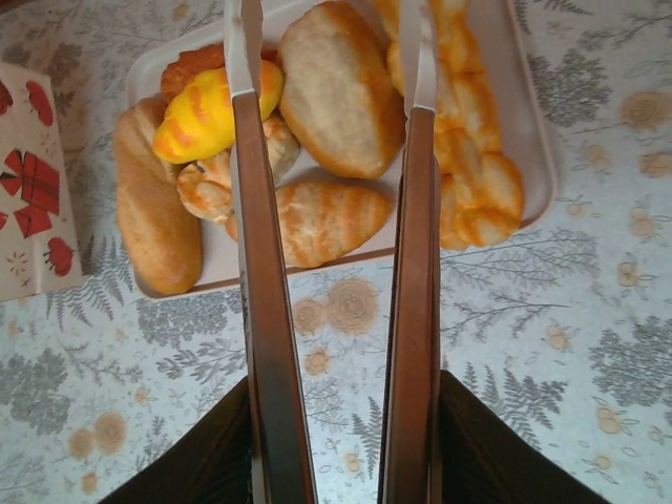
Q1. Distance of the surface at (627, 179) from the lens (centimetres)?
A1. Roughly 27.9 cm from the viewpoint.

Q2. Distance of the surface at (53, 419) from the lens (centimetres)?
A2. Roughly 42.9 cm from the viewpoint.

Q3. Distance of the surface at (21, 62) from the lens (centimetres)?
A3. Roughly 52.8 cm from the viewpoint.

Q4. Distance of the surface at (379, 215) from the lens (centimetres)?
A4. Roughly 30.9 cm from the viewpoint.

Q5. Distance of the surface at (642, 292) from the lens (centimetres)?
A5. Roughly 26.8 cm from the viewpoint.

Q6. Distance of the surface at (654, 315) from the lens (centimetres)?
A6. Roughly 26.4 cm from the viewpoint.

